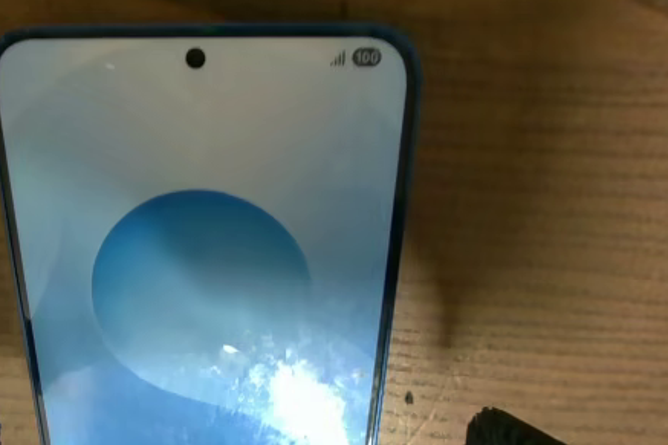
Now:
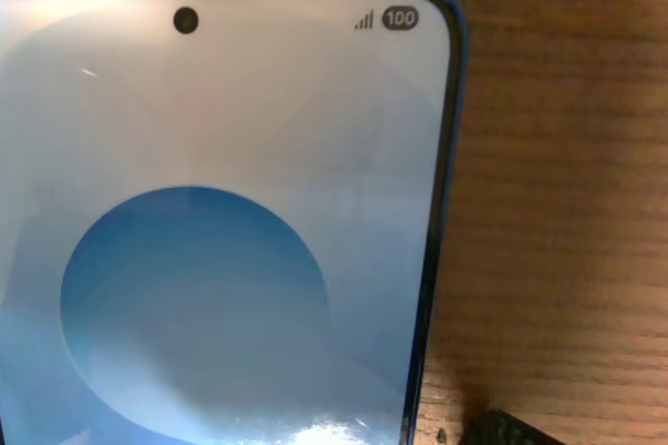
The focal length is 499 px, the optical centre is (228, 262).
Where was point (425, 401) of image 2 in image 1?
[395, 368]
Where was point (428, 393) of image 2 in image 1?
[397, 362]
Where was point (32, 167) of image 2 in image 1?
[71, 175]
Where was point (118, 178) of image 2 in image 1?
[140, 184]
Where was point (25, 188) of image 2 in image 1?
[65, 192]
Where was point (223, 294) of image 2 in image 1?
[225, 278]
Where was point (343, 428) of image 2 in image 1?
[324, 388]
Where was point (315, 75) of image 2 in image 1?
[299, 103]
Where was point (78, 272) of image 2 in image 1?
[107, 260]
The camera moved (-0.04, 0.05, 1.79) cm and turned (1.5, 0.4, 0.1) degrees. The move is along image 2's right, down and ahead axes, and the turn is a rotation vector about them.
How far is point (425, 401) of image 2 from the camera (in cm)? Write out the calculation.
In image 1: (395, 368)
Lens distortion: small
Without the rotation = (395, 368) rotated by (-1.5, -0.4, -0.1) degrees = (392, 381)
Parallax in x = 392 − 425 = -33 px
Pixels from centre = 392 − 228 = 164 px
Depth = (focal length × move right − pixels from centre × move ahead) ÷ parallax = (499 × (-0.04) − 164 × 1.79) ÷ (-33) = (-19.96 − 293.56) ÷ (-33) = -313.52 ÷ (-33) = 9.5 cm
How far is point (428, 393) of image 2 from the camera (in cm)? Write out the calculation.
In image 1: (397, 362)
Lens distortion: small
Without the rotation = (397, 362) rotated by (-1.5, -0.4, -0.1) degrees = (394, 375)
Parallax in x = 394 − 428 = -34 px
Pixels from centre = 394 − 228 = 166 px
Depth = (focal length × move right − pixels from centre × move ahead) ÷ parallax = (499 × (-0.04) − 166 × 1.79) ÷ (-34) = (-19.96 − 297.14) ÷ (-34) = -317.1 ÷ (-34) = 9.3 cm
